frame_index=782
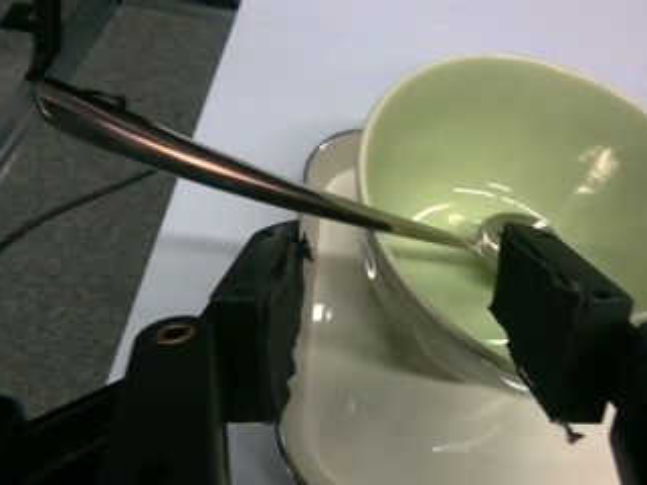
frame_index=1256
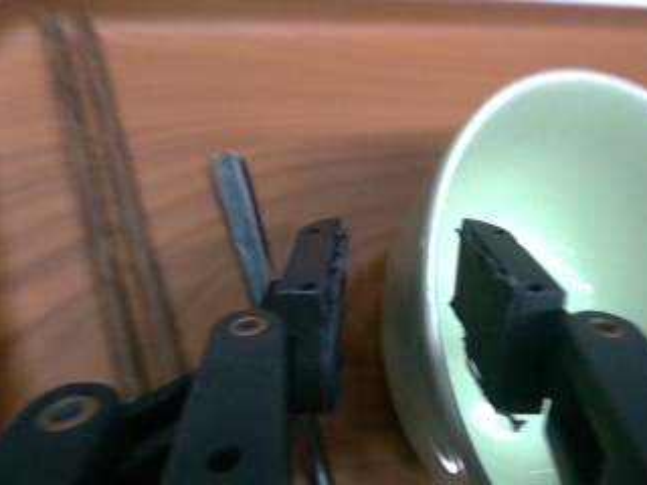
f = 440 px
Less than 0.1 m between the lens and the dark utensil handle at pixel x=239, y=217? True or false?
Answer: false
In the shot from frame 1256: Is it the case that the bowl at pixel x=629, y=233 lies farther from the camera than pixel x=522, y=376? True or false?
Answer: true
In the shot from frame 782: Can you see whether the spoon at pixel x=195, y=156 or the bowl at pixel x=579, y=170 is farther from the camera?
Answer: the bowl
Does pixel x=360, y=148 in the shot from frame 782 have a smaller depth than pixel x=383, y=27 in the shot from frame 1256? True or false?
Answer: true
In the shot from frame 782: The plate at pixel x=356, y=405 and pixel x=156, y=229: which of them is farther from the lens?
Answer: pixel x=156, y=229
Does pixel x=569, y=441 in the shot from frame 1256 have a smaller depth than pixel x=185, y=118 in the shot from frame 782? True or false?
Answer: true
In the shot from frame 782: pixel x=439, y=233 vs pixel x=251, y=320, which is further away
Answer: pixel x=439, y=233
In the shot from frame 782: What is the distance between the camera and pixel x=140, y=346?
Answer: 0.068 m
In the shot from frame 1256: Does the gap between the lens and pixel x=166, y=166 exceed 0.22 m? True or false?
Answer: false
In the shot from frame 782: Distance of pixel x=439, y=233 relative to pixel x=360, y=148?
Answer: 0.034 m
